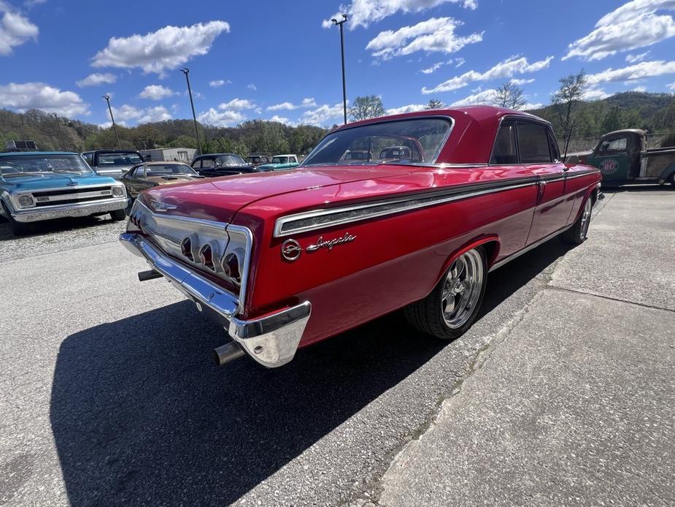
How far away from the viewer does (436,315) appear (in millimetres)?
2195

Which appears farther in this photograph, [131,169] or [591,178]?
[131,169]

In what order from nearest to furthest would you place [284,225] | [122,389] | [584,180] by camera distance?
[284,225] → [122,389] → [584,180]

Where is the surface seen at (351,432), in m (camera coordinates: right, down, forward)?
(0.07, 0.89, 1.68)

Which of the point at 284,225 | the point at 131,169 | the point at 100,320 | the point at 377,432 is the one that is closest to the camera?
the point at 284,225

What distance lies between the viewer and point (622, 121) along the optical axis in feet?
192

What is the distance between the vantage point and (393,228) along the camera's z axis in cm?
166

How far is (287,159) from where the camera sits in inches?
1049

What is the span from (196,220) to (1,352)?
87.2 inches

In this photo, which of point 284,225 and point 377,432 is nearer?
point 284,225

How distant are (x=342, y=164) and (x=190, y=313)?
185 cm

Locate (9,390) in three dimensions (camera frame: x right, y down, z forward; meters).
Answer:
(-2.04, 0.85, 2.11)

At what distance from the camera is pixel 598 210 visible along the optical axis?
7488 millimetres

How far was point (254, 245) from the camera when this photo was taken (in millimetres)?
1277

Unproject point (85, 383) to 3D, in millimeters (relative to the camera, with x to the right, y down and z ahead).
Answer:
(-1581, 818, 2137)

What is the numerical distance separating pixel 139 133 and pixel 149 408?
3657 inches

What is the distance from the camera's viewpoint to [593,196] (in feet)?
16.3

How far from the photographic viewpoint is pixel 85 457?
1.60 m

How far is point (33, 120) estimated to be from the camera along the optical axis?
221ft

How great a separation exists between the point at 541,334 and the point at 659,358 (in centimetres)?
64

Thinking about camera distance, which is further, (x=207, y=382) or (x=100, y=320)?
(x=100, y=320)

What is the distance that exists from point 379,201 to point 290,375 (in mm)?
1242

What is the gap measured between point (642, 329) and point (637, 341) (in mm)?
219
